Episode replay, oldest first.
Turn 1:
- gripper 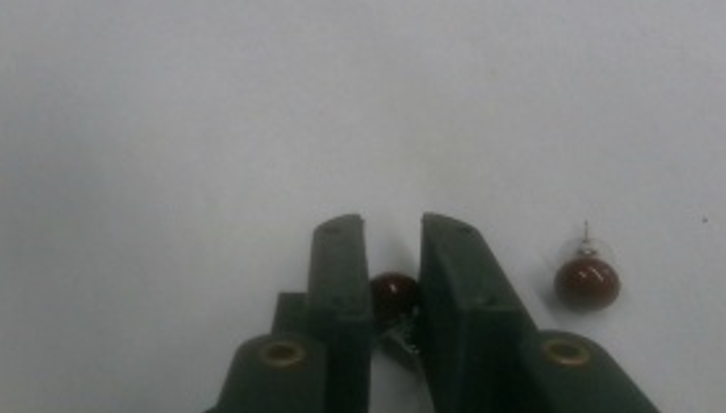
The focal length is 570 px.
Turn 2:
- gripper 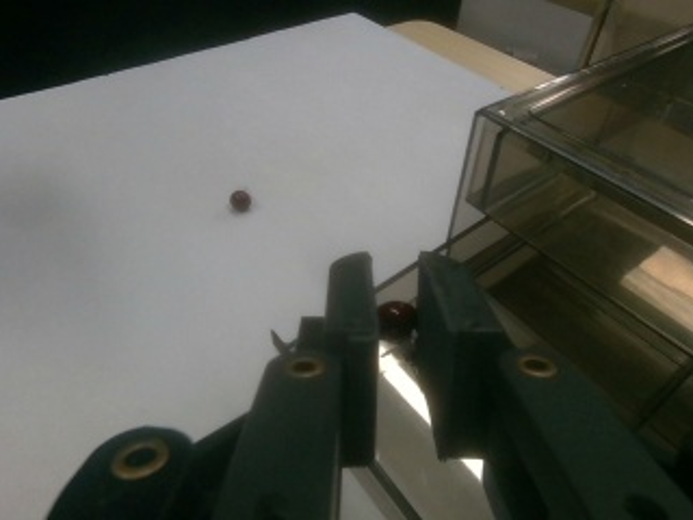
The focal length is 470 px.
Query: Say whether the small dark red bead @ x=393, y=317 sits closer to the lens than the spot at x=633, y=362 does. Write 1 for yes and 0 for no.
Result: 1
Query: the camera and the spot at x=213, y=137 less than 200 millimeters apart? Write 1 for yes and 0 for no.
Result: 0
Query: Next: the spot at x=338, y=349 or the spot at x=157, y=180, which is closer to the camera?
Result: the spot at x=338, y=349
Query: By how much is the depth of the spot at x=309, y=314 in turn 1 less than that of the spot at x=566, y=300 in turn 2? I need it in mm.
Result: 146 millimeters
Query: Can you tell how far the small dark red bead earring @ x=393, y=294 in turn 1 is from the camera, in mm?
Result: about 93 millimeters
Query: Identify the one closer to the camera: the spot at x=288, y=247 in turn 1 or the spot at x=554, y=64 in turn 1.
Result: the spot at x=288, y=247 in turn 1
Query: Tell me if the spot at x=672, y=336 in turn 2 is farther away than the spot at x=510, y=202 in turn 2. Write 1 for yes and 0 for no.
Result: 0
